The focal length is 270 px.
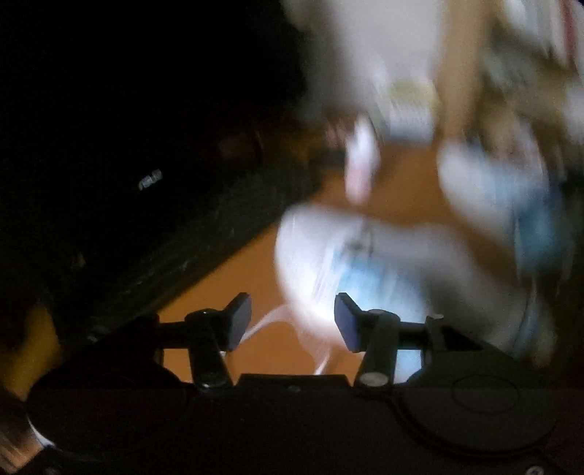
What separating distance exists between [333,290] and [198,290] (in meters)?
0.165

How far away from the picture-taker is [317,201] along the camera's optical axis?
1.266 ft

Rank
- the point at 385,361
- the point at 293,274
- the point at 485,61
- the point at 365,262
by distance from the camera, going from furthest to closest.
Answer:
the point at 485,61 > the point at 293,274 > the point at 365,262 > the point at 385,361

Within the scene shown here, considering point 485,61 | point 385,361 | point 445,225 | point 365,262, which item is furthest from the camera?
point 485,61

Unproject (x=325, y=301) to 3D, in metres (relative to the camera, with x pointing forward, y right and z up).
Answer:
(0.256, 0.031, -0.063)

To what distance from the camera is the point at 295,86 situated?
0.379 m

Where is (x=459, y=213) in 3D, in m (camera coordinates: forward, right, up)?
(0.348, 0.246, 0.034)

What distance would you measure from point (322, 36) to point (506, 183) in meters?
0.464

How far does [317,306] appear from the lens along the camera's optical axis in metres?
0.265

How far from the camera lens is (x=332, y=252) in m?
0.257

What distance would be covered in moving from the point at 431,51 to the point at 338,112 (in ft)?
0.922

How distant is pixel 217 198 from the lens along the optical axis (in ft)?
1.219

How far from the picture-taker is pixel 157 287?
0.963 ft

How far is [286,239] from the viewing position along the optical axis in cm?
29.7

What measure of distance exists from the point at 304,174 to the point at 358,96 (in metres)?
0.334

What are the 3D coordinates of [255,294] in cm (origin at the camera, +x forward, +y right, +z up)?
(30.2, -4.3, -6.5)

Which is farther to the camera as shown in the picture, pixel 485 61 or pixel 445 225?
pixel 485 61

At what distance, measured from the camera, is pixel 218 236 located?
13.21 inches

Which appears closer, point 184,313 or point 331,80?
point 184,313

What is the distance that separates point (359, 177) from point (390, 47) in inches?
12.40

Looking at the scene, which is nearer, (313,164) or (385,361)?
(385,361)

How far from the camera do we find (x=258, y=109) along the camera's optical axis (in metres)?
0.346

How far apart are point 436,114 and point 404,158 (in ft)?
0.630
